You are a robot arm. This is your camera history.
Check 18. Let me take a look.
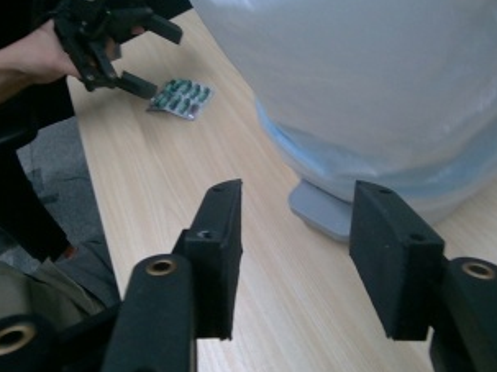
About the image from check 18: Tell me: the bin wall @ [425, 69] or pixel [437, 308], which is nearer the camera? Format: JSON {"estimate": "pixel [437, 308]"}
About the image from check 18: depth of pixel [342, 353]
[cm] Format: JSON {"estimate_cm": 25.4}
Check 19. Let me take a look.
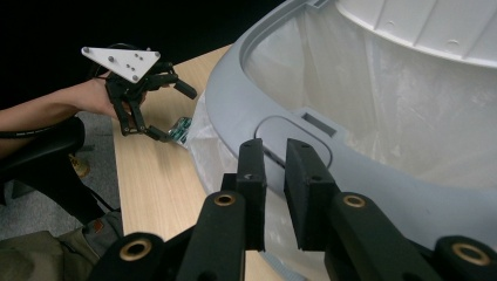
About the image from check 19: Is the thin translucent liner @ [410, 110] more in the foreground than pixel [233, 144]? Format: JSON {"estimate": false}
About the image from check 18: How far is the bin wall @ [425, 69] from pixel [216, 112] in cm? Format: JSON {"estimate_cm": 32.1}
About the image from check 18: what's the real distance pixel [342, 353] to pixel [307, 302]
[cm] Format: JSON {"estimate_cm": 4.4}
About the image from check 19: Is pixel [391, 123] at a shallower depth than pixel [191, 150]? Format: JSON {"estimate": false}
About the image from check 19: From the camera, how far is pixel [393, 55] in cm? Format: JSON {"estimate_cm": 21.2}
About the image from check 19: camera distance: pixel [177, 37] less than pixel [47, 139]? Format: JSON {"estimate": false}
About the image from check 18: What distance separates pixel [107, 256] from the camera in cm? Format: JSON {"estimate_cm": 47.7}
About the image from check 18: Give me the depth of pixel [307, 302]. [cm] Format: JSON {"estimate_cm": 28.1}
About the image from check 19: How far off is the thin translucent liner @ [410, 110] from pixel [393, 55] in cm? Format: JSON {"estimate_cm": 4.9}
